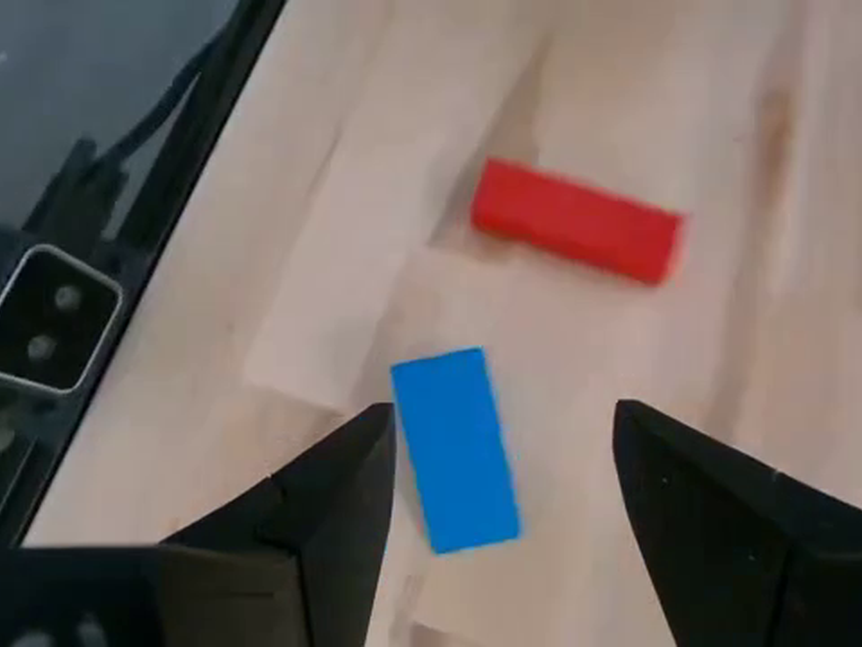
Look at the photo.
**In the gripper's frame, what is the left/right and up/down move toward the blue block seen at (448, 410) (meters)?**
left by 0.013; down by 0.040

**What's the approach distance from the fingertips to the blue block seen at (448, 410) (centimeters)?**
7.7

